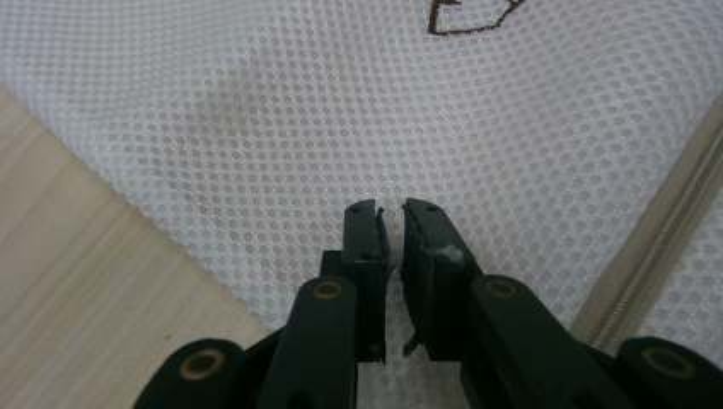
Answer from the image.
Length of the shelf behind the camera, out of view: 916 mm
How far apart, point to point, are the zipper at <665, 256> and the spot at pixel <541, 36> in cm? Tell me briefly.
roughly 8.4 cm

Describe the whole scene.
A black two-jaw gripper reaches in from the bottom of the view over a white mesh fabric item with a beige zipper on the right. Part of a dark brown outline marking shows on the fabric at the top. A light wood-grain surface is visible on the left.

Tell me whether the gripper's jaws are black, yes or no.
Yes, the gripper's jaws are black.

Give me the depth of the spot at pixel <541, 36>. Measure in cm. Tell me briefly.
13.4 cm, roughly.

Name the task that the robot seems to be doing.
Possibly handling a mesh fabric item

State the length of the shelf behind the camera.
The shelf behind the camera is 916 mm long.

